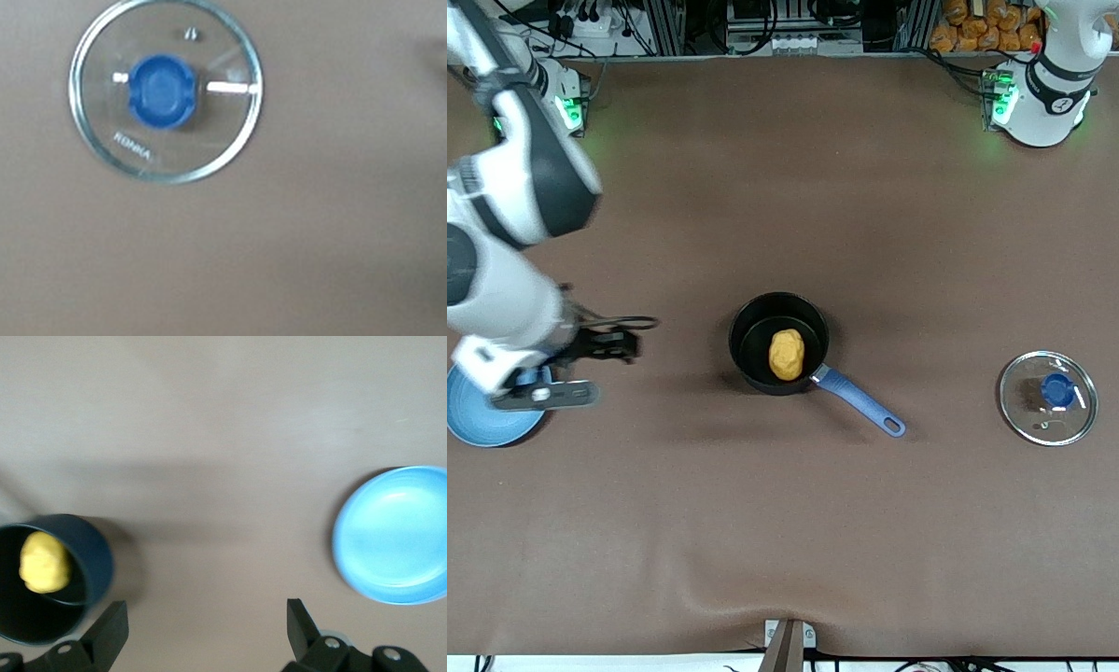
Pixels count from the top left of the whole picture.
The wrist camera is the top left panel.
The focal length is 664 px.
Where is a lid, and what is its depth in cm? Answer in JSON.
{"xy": [166, 89], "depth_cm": 54.6}
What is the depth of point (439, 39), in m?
0.59
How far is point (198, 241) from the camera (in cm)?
62.2
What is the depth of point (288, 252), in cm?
62.1
